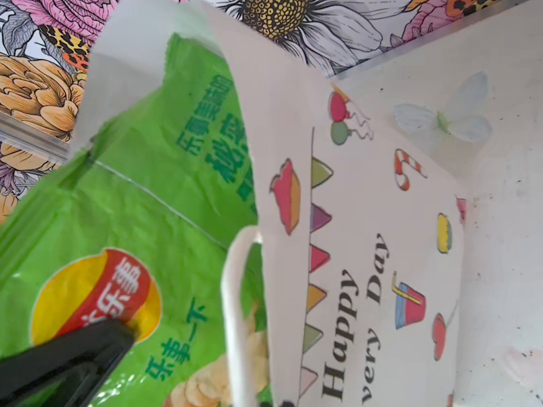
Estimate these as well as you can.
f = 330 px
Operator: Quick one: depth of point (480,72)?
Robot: About 38.8 centimeters from the camera.
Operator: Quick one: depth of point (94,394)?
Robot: About 10.8 centimeters from the camera.
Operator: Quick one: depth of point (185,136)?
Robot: About 13.2 centimeters from the camera.
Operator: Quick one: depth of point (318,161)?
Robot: About 13.4 centimeters from the camera.
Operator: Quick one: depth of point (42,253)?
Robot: About 9.8 centimeters from the camera.
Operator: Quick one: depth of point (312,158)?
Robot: About 13.1 centimeters from the camera.
